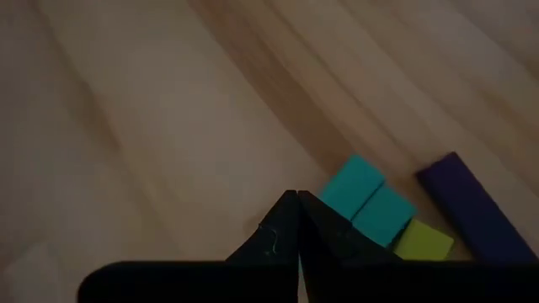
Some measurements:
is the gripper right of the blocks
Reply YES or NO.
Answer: NO.
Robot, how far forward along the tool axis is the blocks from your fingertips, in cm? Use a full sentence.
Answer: The along-axis distance from the fingertips to the blocks works out to 4.0 cm.
